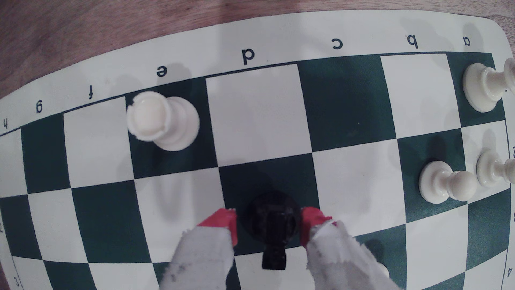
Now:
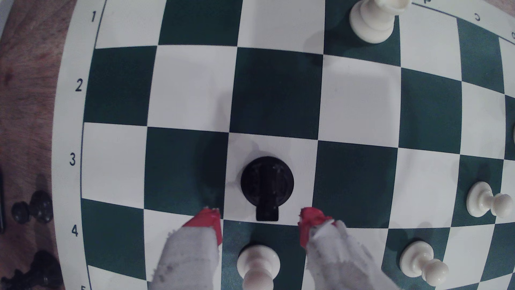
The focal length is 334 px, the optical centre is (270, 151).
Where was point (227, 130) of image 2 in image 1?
[86, 261]
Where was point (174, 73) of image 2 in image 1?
[41, 217]
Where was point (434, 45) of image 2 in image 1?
[263, 119]
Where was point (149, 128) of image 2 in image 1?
[44, 261]
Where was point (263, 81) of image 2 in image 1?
[95, 217]
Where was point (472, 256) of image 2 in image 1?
out of view
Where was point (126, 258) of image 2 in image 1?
out of view
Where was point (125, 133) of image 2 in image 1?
[34, 264]
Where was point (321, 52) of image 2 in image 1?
[131, 177]
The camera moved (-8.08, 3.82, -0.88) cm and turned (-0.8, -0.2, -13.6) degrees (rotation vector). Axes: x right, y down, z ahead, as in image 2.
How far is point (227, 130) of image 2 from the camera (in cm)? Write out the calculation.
Same point in image 1: (86, 261)
Lens distortion: too large to triangulate
Depth: about 13.8 cm
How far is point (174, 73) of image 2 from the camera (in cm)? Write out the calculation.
Same point in image 1: (41, 217)
Lens distortion: too large to triangulate
Depth: about 13.7 cm
